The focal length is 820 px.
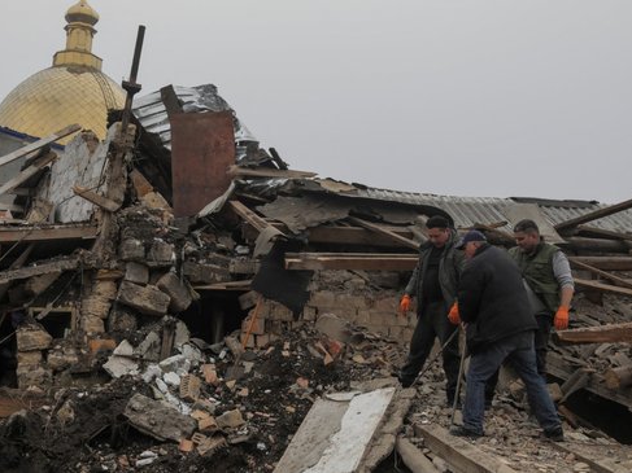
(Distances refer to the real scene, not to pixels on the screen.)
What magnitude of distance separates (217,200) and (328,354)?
2765 millimetres

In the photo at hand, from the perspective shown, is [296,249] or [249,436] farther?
[296,249]

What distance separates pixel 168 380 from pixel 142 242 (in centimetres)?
184

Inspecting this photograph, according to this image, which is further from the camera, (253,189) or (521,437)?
(253,189)

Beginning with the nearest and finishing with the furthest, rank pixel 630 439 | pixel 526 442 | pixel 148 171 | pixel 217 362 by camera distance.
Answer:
pixel 526 442 < pixel 630 439 < pixel 217 362 < pixel 148 171

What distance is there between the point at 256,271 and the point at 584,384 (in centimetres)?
405

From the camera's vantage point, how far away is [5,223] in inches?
385

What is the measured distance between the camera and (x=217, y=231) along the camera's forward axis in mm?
10368

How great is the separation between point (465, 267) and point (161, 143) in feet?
22.0

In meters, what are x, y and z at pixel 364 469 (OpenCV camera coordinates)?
(0.35, 1.71, 6.06)

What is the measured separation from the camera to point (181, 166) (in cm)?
1115

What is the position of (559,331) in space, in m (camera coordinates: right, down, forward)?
(2.00, 0.78, 6.81)

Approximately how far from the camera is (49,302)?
9550mm

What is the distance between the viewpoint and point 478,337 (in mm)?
6044

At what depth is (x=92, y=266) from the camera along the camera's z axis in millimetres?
9482

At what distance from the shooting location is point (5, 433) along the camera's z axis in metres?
7.57

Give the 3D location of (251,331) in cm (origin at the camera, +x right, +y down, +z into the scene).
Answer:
(-72, 106, 919)

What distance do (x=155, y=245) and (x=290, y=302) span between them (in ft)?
5.72

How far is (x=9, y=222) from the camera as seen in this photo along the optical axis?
10.0 meters

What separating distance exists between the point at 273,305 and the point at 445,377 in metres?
2.36

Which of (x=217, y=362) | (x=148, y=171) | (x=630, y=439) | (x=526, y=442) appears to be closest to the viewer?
(x=526, y=442)

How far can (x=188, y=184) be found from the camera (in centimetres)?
1105

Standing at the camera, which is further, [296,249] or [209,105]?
[209,105]
